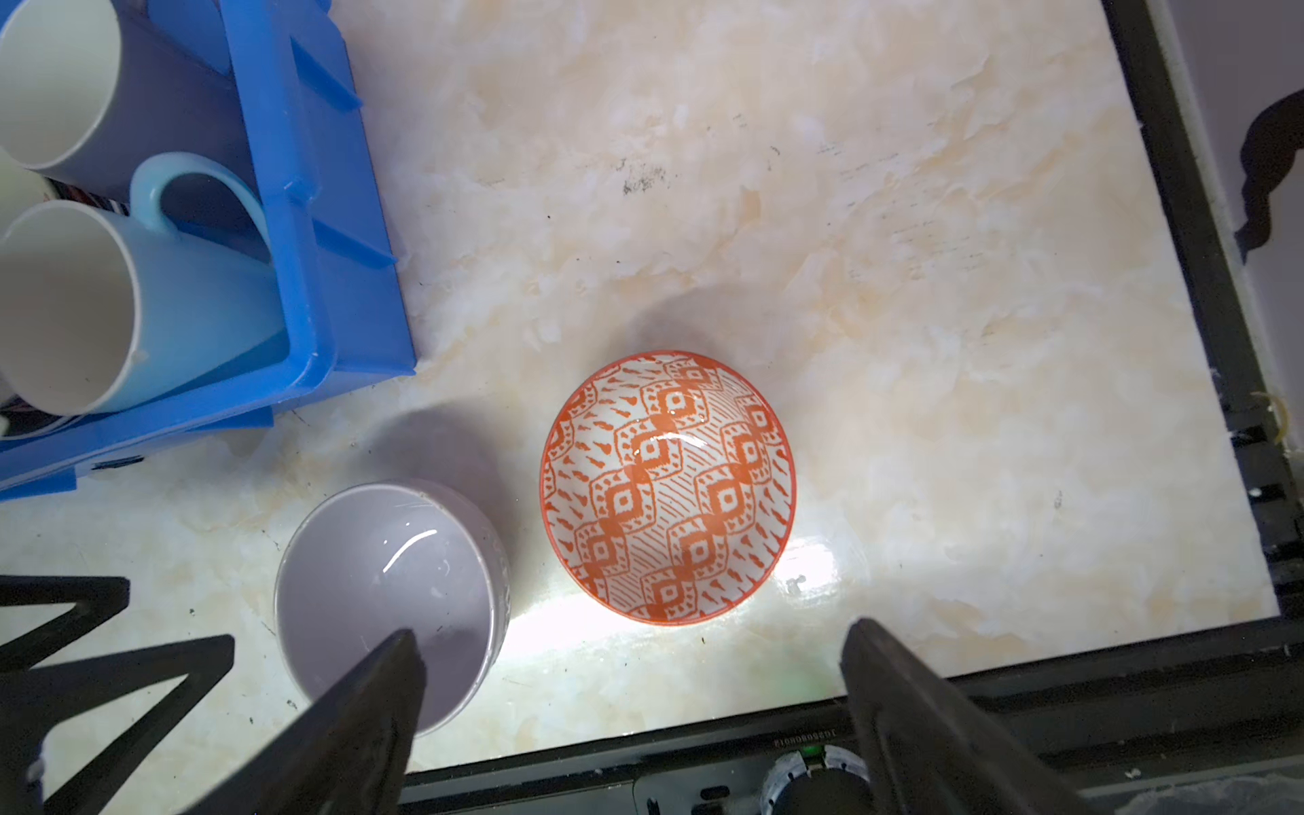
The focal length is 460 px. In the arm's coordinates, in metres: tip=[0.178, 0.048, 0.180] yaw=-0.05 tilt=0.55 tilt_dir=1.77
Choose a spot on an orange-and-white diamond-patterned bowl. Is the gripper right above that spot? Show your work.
Orange-and-white diamond-patterned bowl: pixel (666, 486)
Going straight down, the gripper lands at: (674, 504)
Error right in the picture ≈ -0.004 m
Error up in the picture ≈ 0.009 m
Picture right, in the arm's axes = (cos(yaw), sin(yaw)) = (cos(-0.05), sin(-0.05)) = (0.999, -0.050)
Picture up, in the arm's axes = (-sin(yaw), cos(yaw)) = (0.050, 0.999)
Move = error right × picture right + error up × picture up = -0.004 × (0.999, -0.050) + 0.009 × (0.050, 0.999) = (-0.004, 0.009) m
New position = tip + move = (0.178, 0.048) + (-0.004, 0.009) = (0.174, 0.057) m
Length of the move = √((-0.004)² + 0.009²) = 0.010 m
Lined up (within 0.02 m)? 0.010 < 0.02, so yes
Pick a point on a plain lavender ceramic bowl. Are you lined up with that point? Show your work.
Plain lavender ceramic bowl: pixel (381, 564)
Going straight down, the gripper lands at: (674, 504)
Error right in the picture ≈ -0.181 m
Error up in the picture ≈ -0.039 m
Picture right, in the arm's axes = (cos(yaw), sin(yaw)) = (cos(-0.05), sin(-0.05)) = (0.999, -0.050)
Picture up, in the arm's axes = (-sin(yaw), cos(yaw)) = (0.050, 0.999)
Move = error right × picture right + error up × picture up = -0.181 × (0.999, -0.050) + (-0.039) × (0.050, 0.999) = (-0.183, -0.030) m
New position = tip + move = (0.178, 0.048) + (-0.183, -0.030) = (-0.005, 0.018) m
Length of the move = √((-0.183)² + (-0.030)²) = 0.185 m
Lined up (within 0.02 m)? 0.185 ≥ 0.02, so no
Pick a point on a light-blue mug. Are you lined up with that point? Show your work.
Light-blue mug: pixel (204, 311)
Going straight down, the gripper lands at: (674, 504)
Error right in the picture ≈ -0.206 m
Error up in the picture ≈ 0.091 m
Picture right, in the arm's axes = (cos(yaw), sin(yaw)) = (cos(-0.05), sin(-0.05)) = (0.999, -0.050)
Picture up, in the arm's axes = (-sin(yaw), cos(yaw)) = (0.050, 0.999)
Move = error right × picture right + error up × picture up = -0.206 × (0.999, -0.050) + 0.091 × (0.050, 0.999) = (-0.201, 0.101) m
New position = tip + move = (0.178, 0.048) + (-0.201, 0.101) = (-0.023, 0.149) m
Length of the move = √((-0.201)² + 0.101²) = 0.225 m
Lined up (within 0.02 m)? 0.225 ≥ 0.02, so no
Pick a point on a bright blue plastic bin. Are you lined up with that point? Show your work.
Bright blue plastic bin: pixel (311, 211)
Going straight down, the gripper lands at: (674, 504)
Error right in the picture ≈ -0.161 m
Error up in the picture ≈ 0.135 m
Picture right, in the arm's axes = (cos(yaw), sin(yaw)) = (cos(-0.05), sin(-0.05)) = (0.999, -0.050)
Picture up, in the arm's axes = (-sin(yaw), cos(yaw)) = (0.050, 0.999)
Move = error right × picture right + error up × picture up = -0.161 × (0.999, -0.050) + 0.135 × (0.050, 0.999) = (-0.154, 0.143) m
New position = tip + move = (0.178, 0.048) + (-0.154, 0.143) = (0.024, 0.191) m
Length of the move = √((-0.154)² + 0.143²) = 0.210 m
Lined up (within 0.02 m)? 0.210 ≥ 0.02, so no
